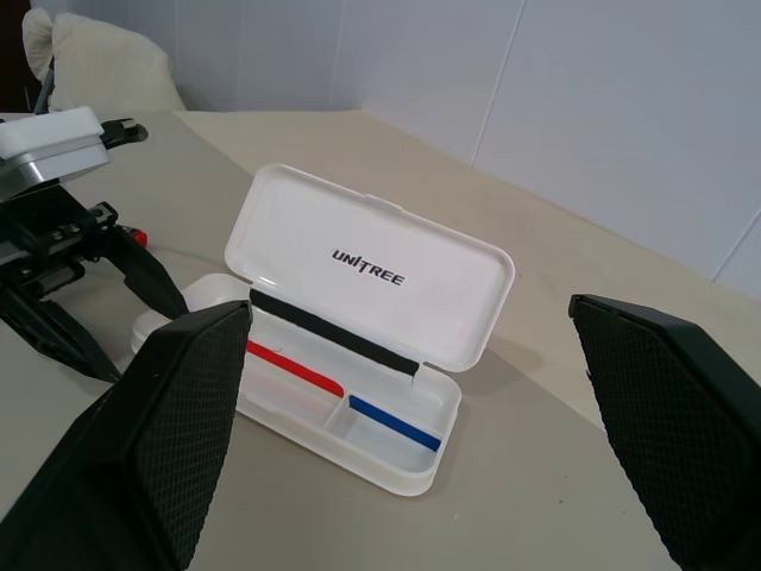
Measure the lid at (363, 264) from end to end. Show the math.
Real span ≈ 18.0 cm
Edge pixels: (240, 213), (495, 320)
Span in pixels = √((495 − 240)² + (320 − 213)²) = 277 px
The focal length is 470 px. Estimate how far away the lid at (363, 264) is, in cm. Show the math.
Depth = focal length × real span / span in pixels = 470 × 18.0 / 277 = 30.5 cm
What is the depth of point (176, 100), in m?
0.967
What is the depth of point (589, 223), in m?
0.669
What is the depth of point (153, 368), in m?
0.066
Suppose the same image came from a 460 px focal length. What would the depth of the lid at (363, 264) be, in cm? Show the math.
Depth = focal length × real span / span in pixels = 460 × 18.0 / 277 = 29.9 cm
